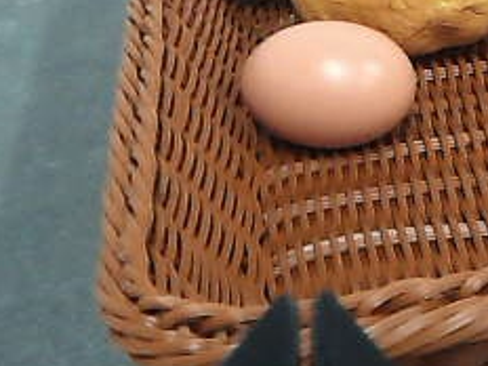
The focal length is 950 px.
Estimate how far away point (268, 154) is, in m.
0.335
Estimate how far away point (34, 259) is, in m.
0.325
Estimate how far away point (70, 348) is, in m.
0.288
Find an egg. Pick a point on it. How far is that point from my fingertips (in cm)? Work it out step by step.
Where the fingertips would meet: at (313, 323), depth ~ 12.3 cm
Egg: at (320, 83), depth ~ 31.1 cm
Forward = object depth - fingertip depth = 31.1 - 12.3 = 18.8 cm
Right of the fingertips ~ 0.4 cm
Down from the fingertips ~ -3.3 cm
Distance = sqrt(forward**2 + right**2 + down**2) = sqrt(18.8**2 + 0.4**2 + (-3.3)**2) = 19.1 cm
